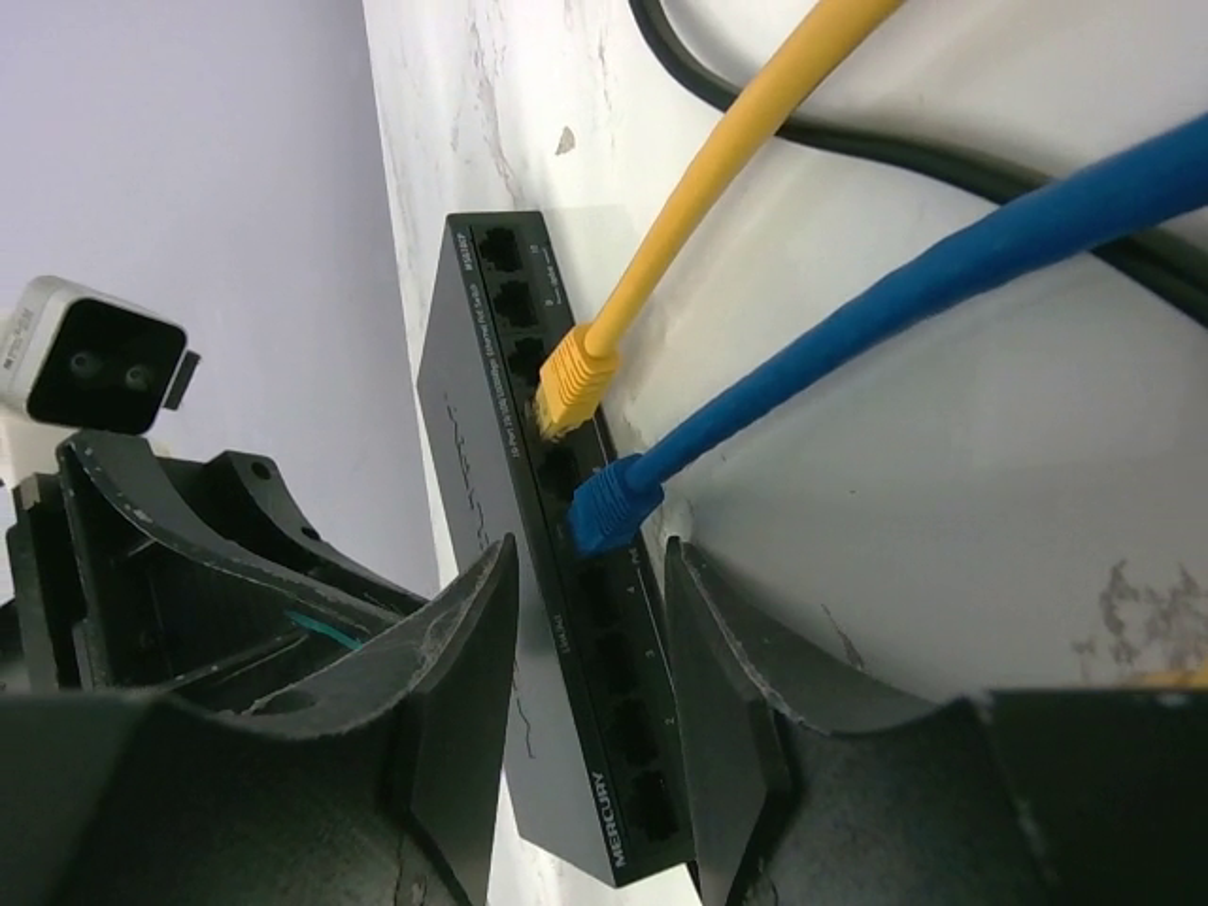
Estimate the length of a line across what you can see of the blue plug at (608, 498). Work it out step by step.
Physical size ≈ 1.5 cm
Edge pixels: (595, 472), (629, 540)
Size in the image = sqrt((629 - 595)^2 + (540 - 472)^2) = 76 px
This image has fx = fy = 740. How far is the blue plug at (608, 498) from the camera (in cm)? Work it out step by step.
Depth = focal length * physical size / size in the image = 740 * 1.5 / 76 = 14.6 cm
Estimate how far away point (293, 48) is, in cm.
43.5
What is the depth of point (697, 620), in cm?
10.4
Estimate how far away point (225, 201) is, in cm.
44.3
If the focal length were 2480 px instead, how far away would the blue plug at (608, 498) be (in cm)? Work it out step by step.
Depth = focal length * physical size / size in the image = 2480 * 1.5 / 76 = 48.9 cm
